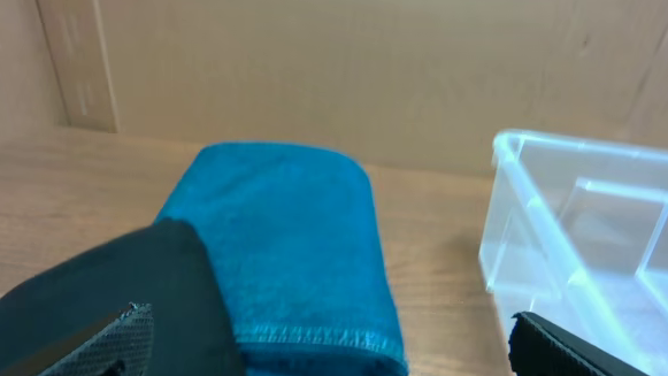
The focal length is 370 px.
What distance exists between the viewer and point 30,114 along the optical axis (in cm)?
60.5

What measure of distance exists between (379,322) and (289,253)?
0.302 ft

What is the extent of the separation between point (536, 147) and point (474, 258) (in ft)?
0.443

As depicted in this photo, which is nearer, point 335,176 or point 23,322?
point 23,322

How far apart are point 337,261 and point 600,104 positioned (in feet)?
1.683

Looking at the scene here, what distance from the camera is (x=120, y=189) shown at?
481 mm

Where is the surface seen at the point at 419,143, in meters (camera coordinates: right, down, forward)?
(0.138, -0.073, 0.611)

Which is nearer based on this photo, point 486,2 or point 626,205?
point 626,205

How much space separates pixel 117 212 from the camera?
0.435 metres

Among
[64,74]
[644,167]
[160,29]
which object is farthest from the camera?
[64,74]

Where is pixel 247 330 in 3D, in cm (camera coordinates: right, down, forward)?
(-5.9, 9.8, 25.3)

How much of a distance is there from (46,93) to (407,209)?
24.85 inches

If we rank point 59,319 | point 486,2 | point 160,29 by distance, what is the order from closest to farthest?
point 59,319, point 486,2, point 160,29

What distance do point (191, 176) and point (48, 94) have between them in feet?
1.386

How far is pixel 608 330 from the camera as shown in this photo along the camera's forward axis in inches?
6.17

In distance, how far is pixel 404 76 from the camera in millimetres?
569

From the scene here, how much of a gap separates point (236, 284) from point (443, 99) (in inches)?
17.31

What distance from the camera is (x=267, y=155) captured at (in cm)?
44.3

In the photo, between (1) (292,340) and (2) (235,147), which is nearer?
(1) (292,340)

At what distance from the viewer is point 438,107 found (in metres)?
0.584

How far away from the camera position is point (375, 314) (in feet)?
0.856

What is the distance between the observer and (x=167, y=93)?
2.014ft

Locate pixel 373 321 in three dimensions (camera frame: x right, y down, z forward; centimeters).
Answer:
(2.7, 9.2, 25.6)
